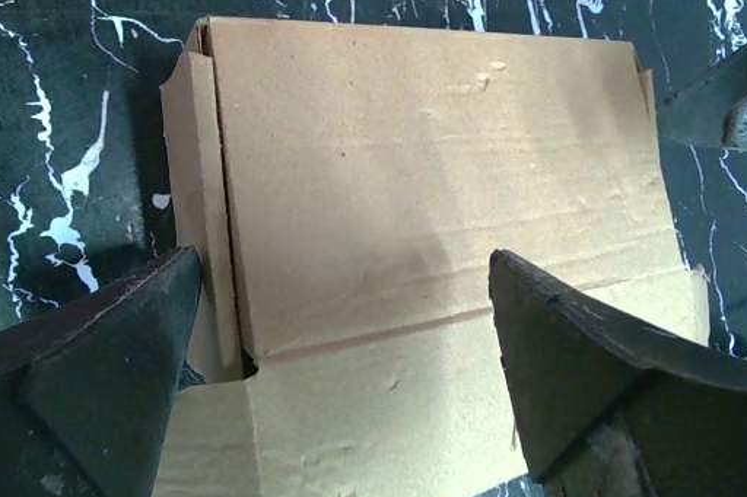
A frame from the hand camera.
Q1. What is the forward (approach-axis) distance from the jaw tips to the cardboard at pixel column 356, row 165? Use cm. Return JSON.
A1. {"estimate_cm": 2.5}

